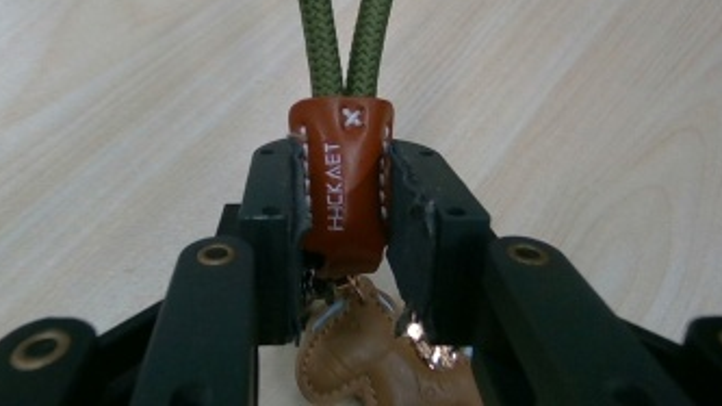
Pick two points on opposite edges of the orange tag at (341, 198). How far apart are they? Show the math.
Actual span ≈ 3.4 cm
Opposite edges: (341, 98), (341, 276)
Span in the image = 276 - 98 = 178 px
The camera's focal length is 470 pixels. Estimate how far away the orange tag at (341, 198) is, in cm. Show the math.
Depth = focal length · actual span / span in the image = 470 · 3.4 / 178 = 9.0 cm
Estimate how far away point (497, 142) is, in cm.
16.4
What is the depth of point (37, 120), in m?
0.16
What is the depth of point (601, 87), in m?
0.17
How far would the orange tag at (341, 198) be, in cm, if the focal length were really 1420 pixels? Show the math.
Depth = focal length · actual span / span in the image = 1420 · 3.4 / 178 = 27.1 cm
